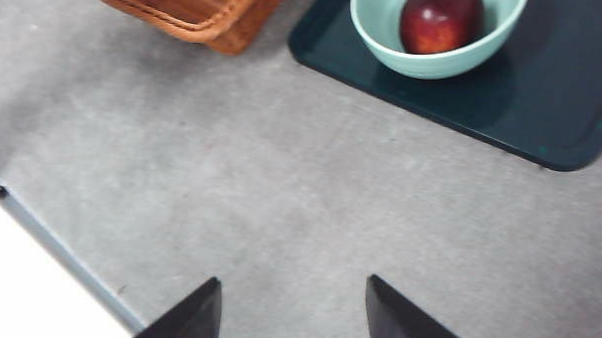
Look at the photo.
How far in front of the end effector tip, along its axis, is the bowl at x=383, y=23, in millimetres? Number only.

283

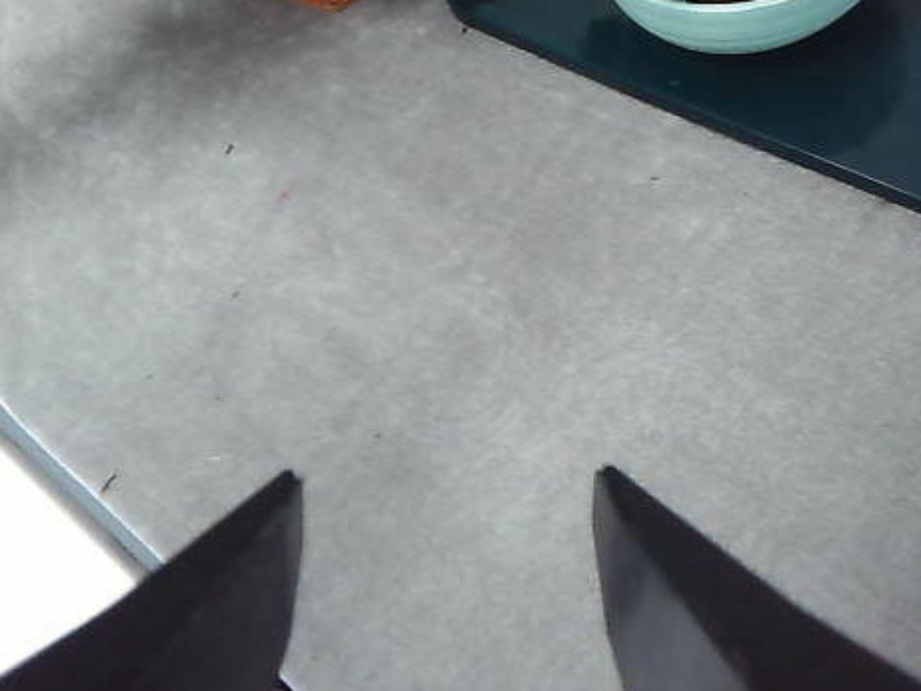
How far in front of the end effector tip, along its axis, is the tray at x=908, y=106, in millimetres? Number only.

216

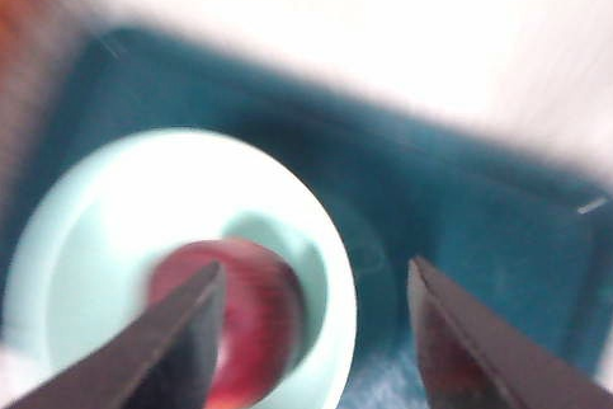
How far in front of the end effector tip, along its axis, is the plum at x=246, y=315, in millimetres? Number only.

56

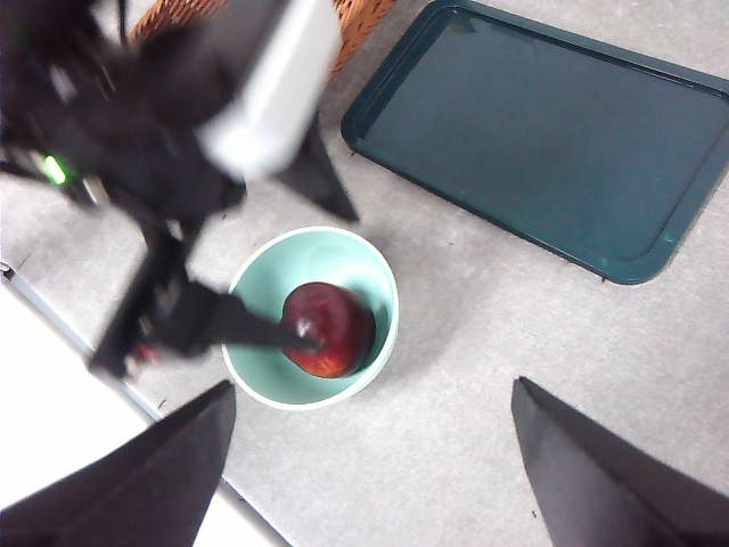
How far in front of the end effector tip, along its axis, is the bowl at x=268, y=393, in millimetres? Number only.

153

